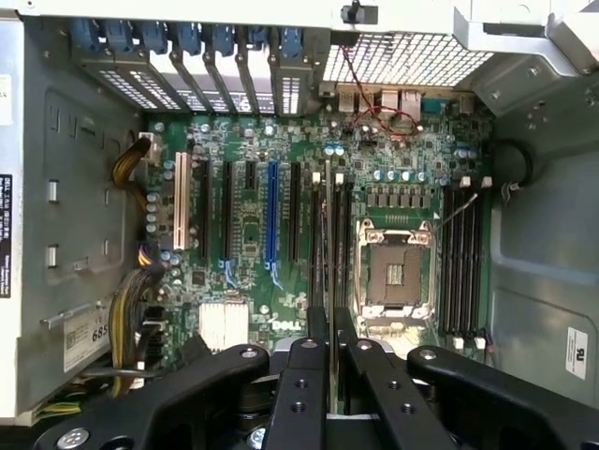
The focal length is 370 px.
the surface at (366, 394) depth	3.6 in
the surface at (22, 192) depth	7.5 in
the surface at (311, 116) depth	13.4 in
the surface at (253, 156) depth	13.4 in
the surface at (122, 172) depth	10.6 in
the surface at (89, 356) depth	10.3 in
